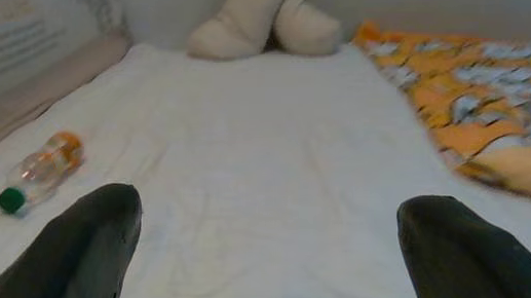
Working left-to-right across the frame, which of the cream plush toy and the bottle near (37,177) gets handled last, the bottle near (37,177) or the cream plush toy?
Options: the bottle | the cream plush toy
the cream plush toy
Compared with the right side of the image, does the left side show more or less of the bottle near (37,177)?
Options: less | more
more
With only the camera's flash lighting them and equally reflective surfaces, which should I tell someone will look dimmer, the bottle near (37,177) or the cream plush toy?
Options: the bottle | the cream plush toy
the cream plush toy
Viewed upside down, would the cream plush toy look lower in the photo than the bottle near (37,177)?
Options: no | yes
yes
